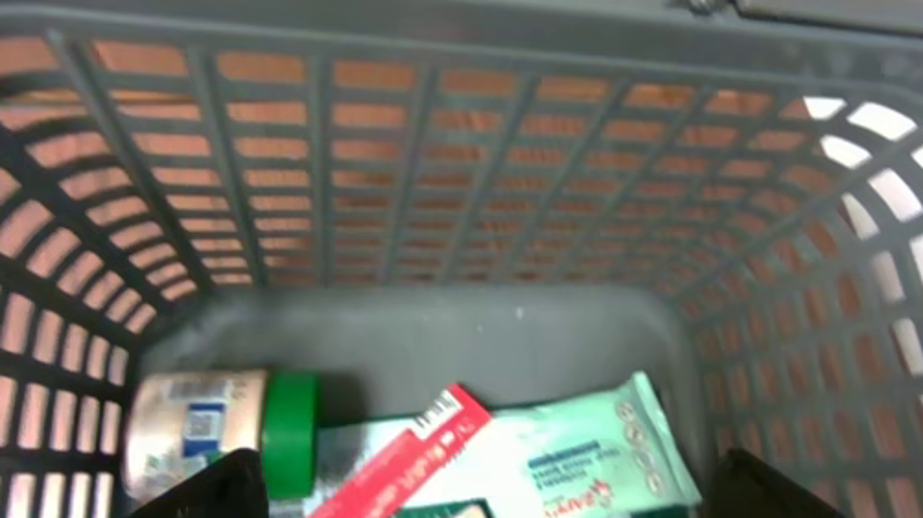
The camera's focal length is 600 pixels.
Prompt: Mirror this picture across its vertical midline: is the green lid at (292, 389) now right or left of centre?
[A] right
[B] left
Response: A

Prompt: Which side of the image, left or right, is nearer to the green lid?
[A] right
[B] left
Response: B

